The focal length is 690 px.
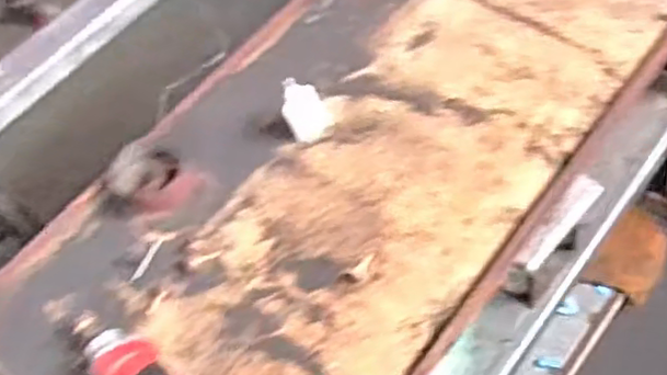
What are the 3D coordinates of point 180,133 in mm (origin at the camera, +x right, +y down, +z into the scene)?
(-193, -70, 1005)

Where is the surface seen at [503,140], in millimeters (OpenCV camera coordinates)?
(218, -60, 873)

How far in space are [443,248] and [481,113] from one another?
0.209 meters

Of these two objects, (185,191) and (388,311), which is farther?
(185,191)

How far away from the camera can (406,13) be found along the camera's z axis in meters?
1.027

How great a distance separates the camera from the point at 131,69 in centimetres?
214.8

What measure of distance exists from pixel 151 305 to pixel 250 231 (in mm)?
138

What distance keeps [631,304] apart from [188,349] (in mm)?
990

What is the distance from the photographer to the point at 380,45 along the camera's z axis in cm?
101.8

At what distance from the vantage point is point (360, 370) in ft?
2.494

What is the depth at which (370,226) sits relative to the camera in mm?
852

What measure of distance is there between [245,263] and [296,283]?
7.1cm

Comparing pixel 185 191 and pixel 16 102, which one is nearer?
pixel 16 102

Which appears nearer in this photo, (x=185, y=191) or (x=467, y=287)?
(x=467, y=287)

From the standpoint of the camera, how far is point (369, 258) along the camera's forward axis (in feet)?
2.713

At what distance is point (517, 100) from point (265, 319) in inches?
16.57

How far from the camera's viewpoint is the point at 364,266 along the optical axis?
824 millimetres

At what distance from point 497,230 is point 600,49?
0.312m

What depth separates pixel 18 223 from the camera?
1.337 meters

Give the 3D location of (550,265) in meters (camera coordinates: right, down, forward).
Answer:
(0.327, 0.119, 1.009)

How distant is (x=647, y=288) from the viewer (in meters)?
1.410
